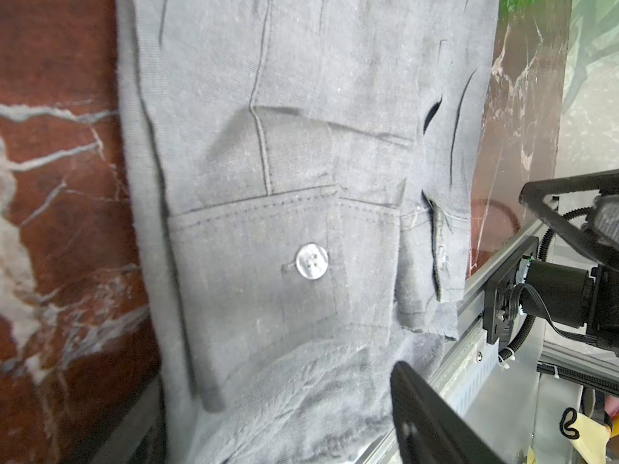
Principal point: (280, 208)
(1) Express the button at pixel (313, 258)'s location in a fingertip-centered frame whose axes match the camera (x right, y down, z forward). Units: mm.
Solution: (12, -35, 12)
